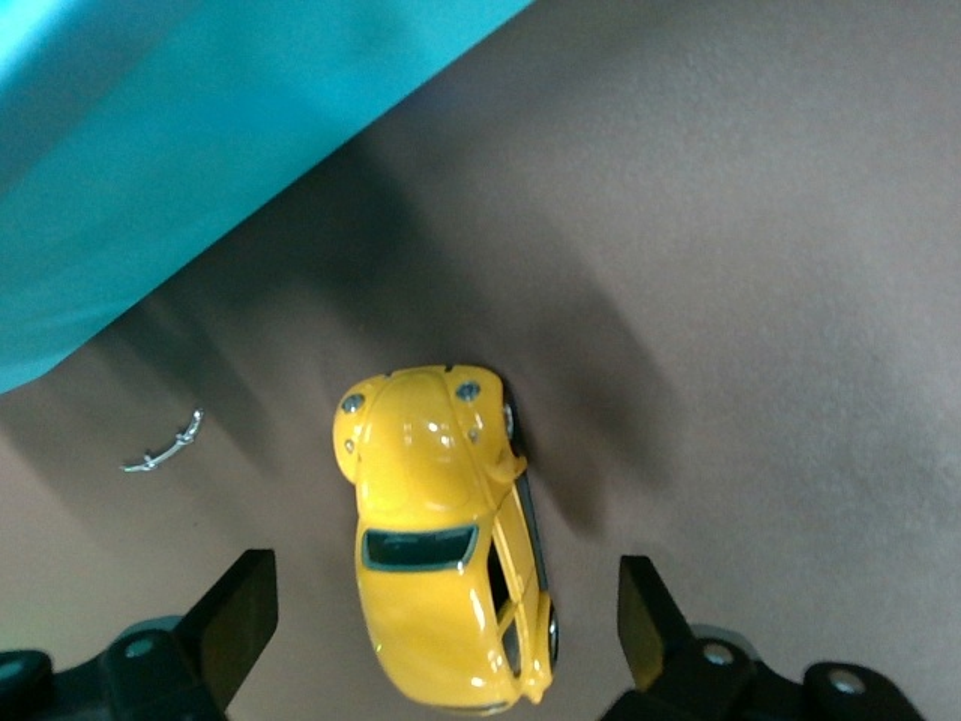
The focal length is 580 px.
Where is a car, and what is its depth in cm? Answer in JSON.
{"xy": [428, 449], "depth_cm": 14.7}
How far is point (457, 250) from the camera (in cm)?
15.0
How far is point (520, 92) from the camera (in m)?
0.13
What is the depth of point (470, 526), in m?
0.14
